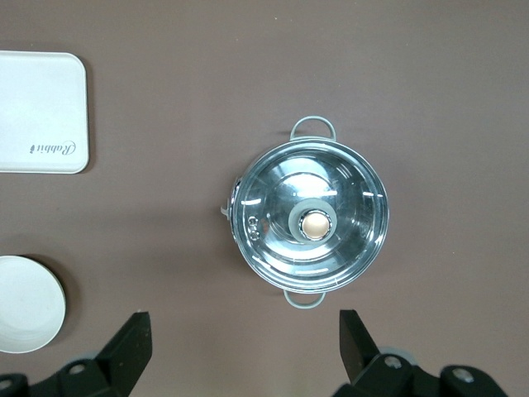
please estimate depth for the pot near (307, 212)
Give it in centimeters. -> 44.6 centimeters.
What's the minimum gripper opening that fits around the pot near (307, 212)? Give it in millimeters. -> 241 millimeters.
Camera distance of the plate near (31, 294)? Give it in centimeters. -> 63.6 centimeters.
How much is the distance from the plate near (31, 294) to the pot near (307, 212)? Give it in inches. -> 23.1 inches.
